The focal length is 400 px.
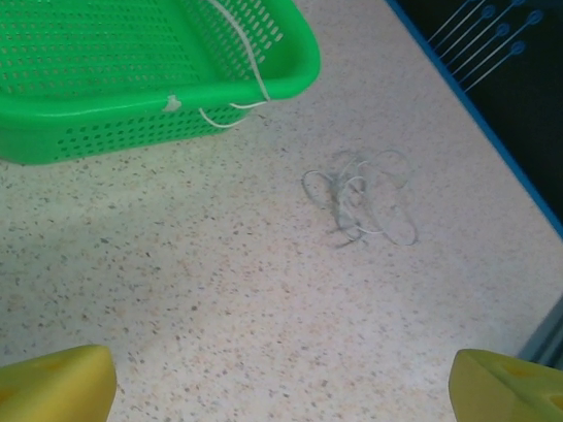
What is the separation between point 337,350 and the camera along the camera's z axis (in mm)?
307

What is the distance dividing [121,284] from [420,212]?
1.055 ft

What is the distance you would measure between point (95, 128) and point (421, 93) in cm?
47.9

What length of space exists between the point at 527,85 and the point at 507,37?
78 mm

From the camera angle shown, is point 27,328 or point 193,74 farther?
point 193,74

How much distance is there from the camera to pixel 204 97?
0.230 meters

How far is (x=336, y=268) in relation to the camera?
34.7 centimetres

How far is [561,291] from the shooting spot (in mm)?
508

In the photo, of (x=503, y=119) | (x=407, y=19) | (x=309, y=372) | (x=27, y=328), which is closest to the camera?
(x=27, y=328)

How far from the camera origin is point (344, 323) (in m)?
0.323

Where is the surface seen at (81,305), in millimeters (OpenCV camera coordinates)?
(-120, 57, 236)

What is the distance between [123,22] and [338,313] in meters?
0.316

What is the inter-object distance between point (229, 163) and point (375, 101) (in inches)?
9.85

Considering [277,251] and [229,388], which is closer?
[229,388]

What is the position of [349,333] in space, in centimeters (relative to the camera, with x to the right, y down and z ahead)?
(5.4, 9.9, 32.0)

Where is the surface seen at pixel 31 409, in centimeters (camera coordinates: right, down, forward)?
(-4.1, 3.2, 6.4)

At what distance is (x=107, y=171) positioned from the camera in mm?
286

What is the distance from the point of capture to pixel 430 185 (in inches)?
18.83

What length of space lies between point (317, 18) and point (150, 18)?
24.6 centimetres

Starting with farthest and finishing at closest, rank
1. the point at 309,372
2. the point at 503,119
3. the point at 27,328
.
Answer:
the point at 503,119, the point at 309,372, the point at 27,328

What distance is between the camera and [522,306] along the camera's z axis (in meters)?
0.450

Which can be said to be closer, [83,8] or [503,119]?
[83,8]

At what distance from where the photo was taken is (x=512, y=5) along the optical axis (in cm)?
59.7
